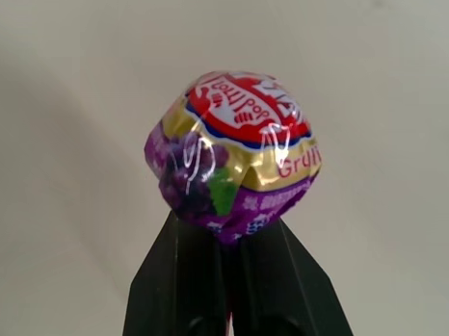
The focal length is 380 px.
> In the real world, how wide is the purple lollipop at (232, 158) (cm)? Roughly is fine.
3
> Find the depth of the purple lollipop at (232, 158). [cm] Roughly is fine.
6
